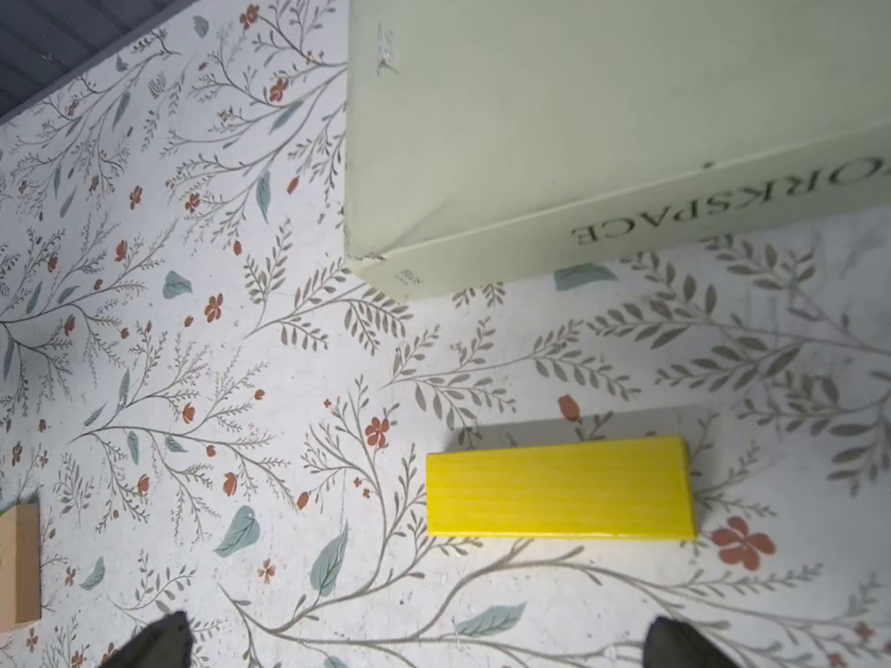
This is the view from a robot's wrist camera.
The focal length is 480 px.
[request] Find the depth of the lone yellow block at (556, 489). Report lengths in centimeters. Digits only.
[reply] 16.2
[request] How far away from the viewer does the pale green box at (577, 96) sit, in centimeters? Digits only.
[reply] 15.5
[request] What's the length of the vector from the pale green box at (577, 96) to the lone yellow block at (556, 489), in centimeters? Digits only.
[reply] 12.0
